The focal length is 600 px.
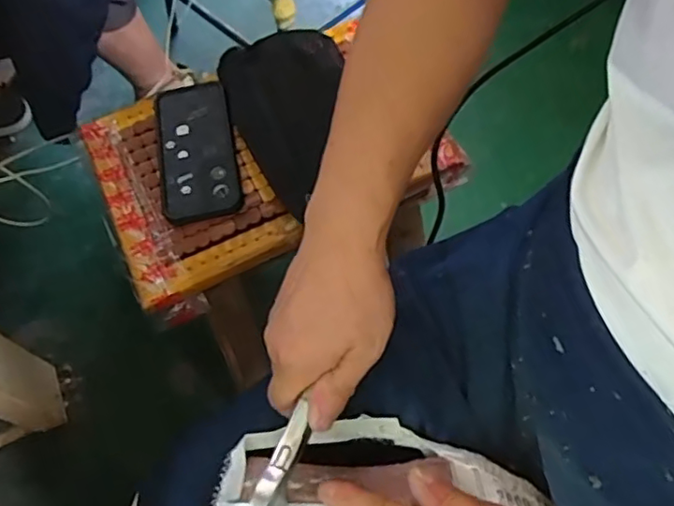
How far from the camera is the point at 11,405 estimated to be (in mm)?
811

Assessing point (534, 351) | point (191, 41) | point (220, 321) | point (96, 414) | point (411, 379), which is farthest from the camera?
point (191, 41)

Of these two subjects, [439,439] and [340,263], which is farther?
[439,439]

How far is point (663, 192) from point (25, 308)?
43.44 inches

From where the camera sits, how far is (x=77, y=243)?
45.19 inches

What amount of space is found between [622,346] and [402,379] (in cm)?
16.6

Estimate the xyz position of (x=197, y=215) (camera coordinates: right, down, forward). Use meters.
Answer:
(-0.137, -0.037, 0.592)

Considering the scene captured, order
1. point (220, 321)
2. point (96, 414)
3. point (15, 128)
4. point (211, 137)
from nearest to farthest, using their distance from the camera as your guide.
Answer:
point (211, 137) → point (220, 321) → point (96, 414) → point (15, 128)

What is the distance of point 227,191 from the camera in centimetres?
60.0

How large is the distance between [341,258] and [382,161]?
6.4cm

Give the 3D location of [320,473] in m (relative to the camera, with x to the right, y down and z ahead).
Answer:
(-0.011, 0.146, 0.398)

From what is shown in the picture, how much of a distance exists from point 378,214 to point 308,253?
0.171 feet

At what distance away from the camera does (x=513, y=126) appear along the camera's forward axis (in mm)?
1174

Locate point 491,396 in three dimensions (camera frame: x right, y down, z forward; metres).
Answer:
(0.106, 0.098, 0.410)

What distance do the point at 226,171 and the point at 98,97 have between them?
95.3cm

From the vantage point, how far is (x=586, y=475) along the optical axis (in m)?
0.326

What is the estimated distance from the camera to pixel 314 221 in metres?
0.377

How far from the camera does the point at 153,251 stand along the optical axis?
0.588 m

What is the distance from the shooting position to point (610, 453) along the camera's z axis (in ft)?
0.983

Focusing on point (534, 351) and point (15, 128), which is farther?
point (15, 128)

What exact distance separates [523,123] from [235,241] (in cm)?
79.2

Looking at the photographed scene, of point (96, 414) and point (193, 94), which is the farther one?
point (96, 414)

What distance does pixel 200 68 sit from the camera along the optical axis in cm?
136.9
